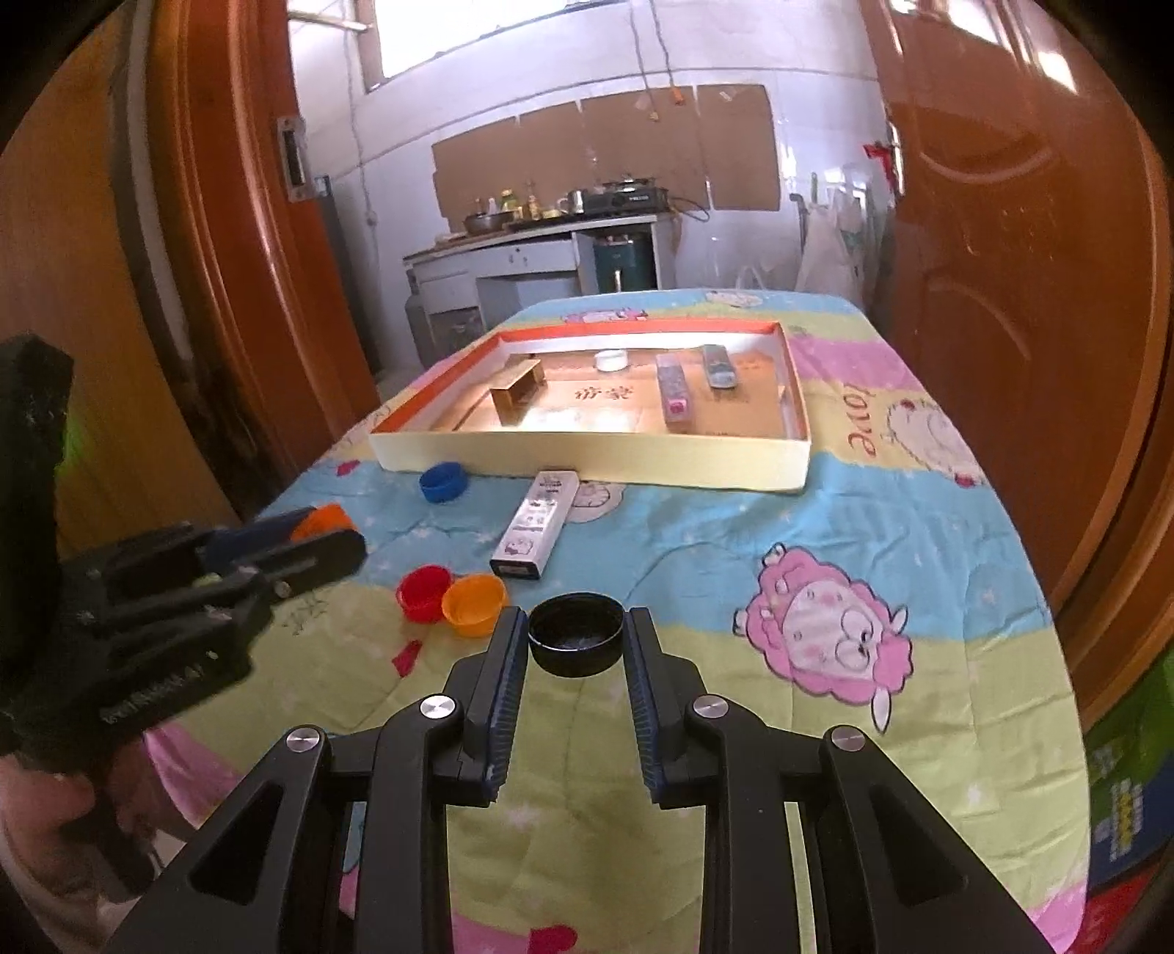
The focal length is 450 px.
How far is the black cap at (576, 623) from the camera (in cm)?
13.1
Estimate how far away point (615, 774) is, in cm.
13.3
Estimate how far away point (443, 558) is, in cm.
24.0
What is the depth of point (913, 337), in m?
0.763
